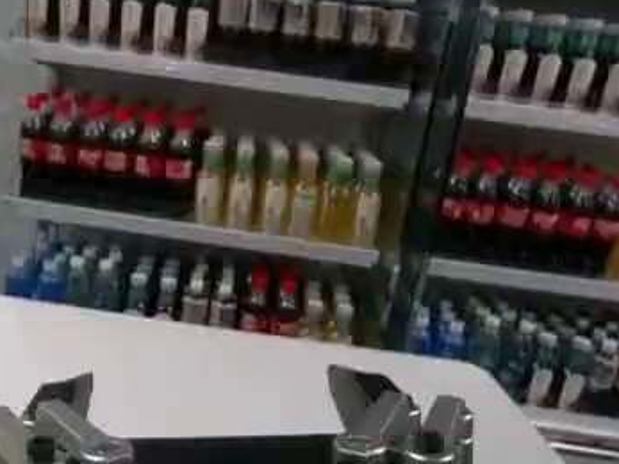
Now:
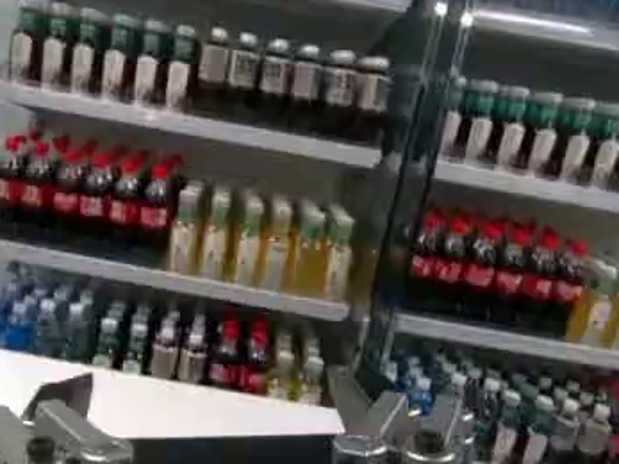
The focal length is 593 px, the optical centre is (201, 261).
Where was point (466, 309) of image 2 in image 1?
[500, 251]
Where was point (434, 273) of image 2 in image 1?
[466, 216]
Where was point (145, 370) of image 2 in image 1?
[176, 321]
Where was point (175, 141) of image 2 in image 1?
[198, 91]
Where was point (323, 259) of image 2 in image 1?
[352, 205]
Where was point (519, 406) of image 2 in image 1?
[556, 347]
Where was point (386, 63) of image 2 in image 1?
out of view
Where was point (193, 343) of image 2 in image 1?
[223, 294]
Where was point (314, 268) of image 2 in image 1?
[343, 215]
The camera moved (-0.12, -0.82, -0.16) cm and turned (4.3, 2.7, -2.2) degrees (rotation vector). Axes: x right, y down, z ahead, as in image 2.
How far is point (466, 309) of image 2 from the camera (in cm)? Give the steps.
Match in image 1: (500, 251)
Lens distortion: small
With the camera's turn undone = (500, 251) rotated by (-4.3, -2.7, 2.2) degrees = (466, 306)
Shift in y = 306 - 309 = -3 px, too small to triangulate
Estimated depth ≈ 140.0 cm
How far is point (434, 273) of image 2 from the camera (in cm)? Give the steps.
Match in image 1: (466, 216)
Lens distortion: small
With the camera's turn undone = (466, 216) rotated by (-4.3, -2.7, 2.2) degrees = (433, 270)
Shift in y = 270 - 273 = -3 px, too small to triangulate
Estimated depth ≈ 136.6 cm
